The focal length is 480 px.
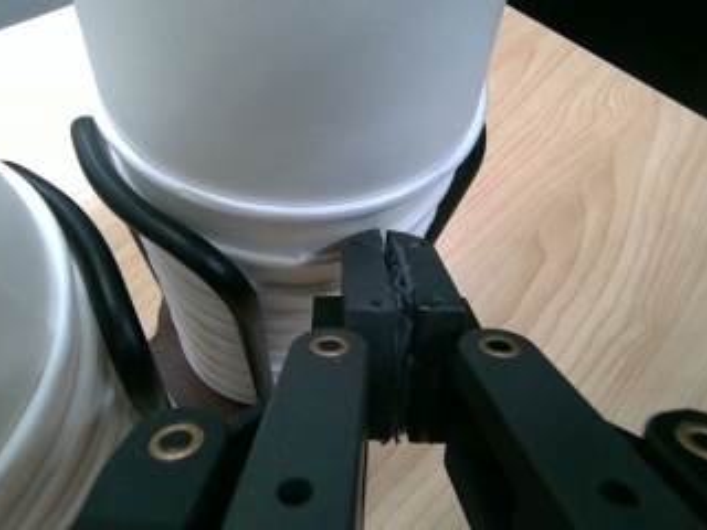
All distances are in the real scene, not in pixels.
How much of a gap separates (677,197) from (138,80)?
0.34 m

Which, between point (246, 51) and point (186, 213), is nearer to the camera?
point (246, 51)

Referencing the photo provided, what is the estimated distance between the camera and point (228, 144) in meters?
0.07

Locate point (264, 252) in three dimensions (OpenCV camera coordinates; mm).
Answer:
(-17, -2, 89)

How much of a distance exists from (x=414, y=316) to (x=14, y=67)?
334 mm

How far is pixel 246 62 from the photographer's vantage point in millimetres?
70

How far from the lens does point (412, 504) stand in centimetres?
19.6

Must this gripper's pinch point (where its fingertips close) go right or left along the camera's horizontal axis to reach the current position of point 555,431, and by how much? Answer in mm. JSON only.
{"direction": "right", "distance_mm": 18}

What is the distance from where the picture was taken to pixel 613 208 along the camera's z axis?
30.1 centimetres

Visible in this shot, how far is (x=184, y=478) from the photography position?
52 mm

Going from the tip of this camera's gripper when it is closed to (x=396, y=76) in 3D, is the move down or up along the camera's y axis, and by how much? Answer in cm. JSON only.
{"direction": "up", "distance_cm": 3.2}

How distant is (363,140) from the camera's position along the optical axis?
0.08 meters

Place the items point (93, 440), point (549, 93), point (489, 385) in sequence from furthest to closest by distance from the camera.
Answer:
point (549, 93) > point (93, 440) > point (489, 385)

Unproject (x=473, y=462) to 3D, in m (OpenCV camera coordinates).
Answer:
(0.018, 0.030, 0.074)

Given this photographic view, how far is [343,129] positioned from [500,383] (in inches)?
1.86

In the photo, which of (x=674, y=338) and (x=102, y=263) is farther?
(x=674, y=338)

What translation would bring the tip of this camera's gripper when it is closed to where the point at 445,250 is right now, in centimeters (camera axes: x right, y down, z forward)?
(4.4, -1.0, 15.4)

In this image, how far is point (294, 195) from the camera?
3.06 inches

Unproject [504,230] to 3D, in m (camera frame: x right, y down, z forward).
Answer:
(0.087, -0.020, 0.280)

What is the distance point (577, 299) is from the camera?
0.859 ft

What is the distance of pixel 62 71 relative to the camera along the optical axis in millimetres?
296

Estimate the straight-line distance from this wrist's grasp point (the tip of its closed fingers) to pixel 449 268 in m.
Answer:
0.15

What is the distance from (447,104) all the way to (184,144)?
4.8cm

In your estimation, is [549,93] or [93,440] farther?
[549,93]

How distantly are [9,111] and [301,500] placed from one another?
31.7cm

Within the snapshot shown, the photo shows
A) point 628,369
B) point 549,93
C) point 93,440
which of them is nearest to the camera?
point 93,440
